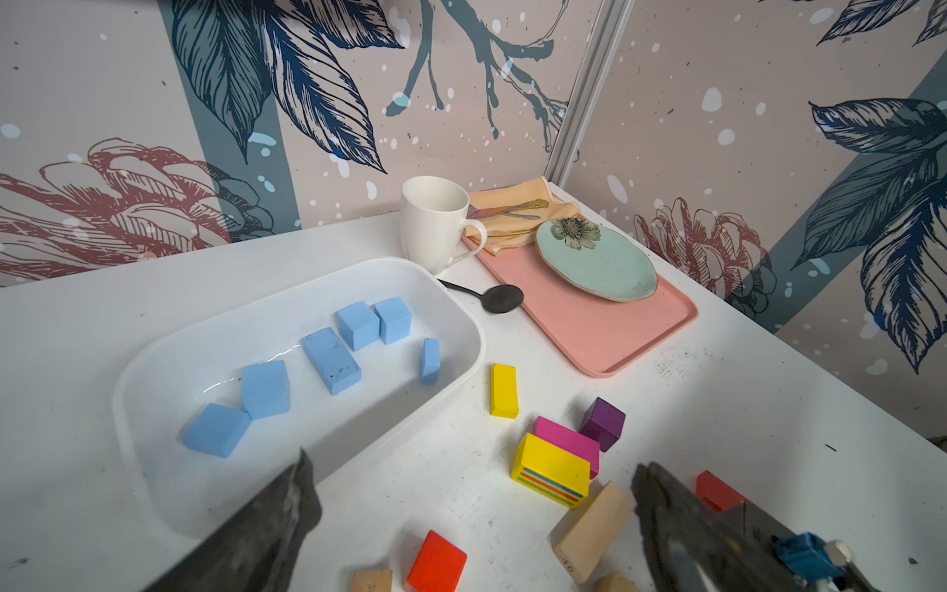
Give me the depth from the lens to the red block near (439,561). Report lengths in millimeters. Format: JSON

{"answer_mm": 212}

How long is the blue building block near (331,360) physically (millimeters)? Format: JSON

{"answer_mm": 63}

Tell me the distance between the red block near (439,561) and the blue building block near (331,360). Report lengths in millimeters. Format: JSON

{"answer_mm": 179}

